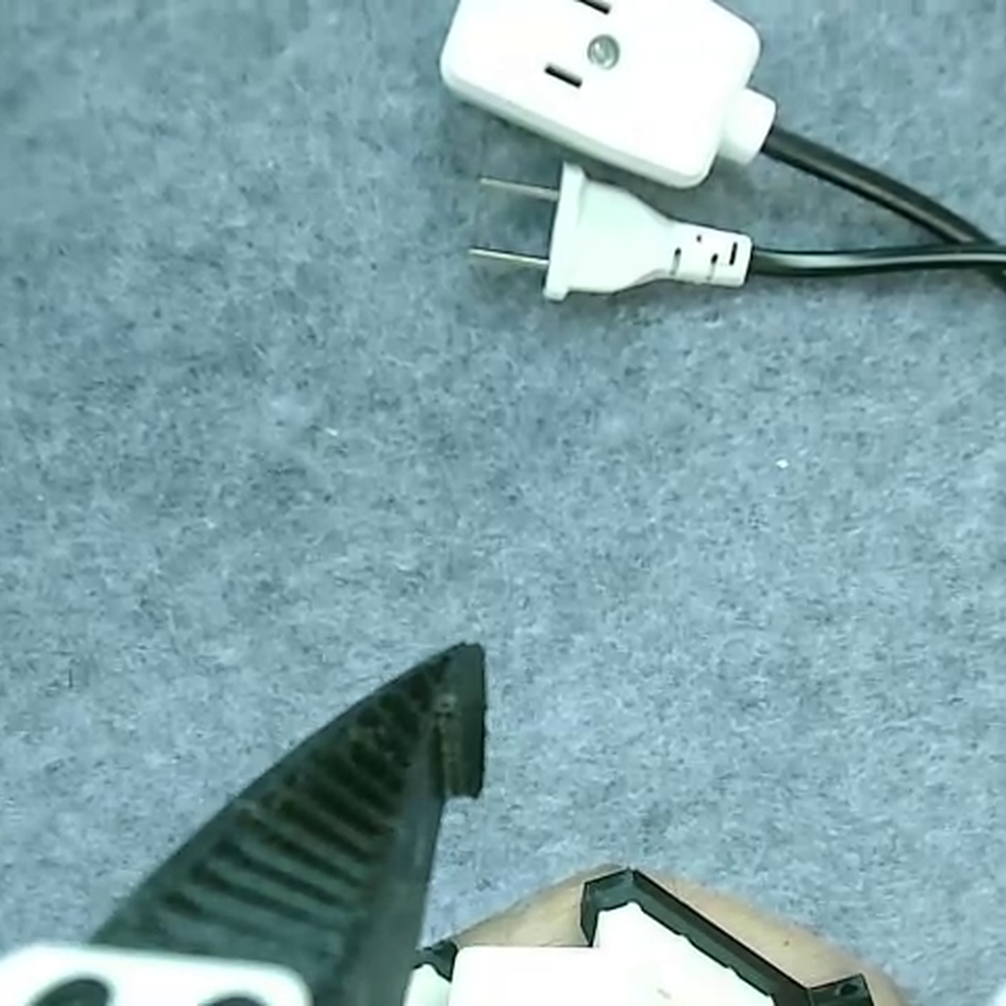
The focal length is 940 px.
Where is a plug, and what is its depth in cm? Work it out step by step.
Pixel: (631, 82)
Edge pixels: (455, 94), (757, 94)
Apparent size = 757 − 455 = 302 px
Physical size ≈ 5.2 cm
Distance = focal length × physical size ÷ apparent size = 940 × 5.2 ÷ 302 = 16.2 cm
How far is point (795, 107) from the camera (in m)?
0.177
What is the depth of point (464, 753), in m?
0.117
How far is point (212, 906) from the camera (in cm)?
8.2
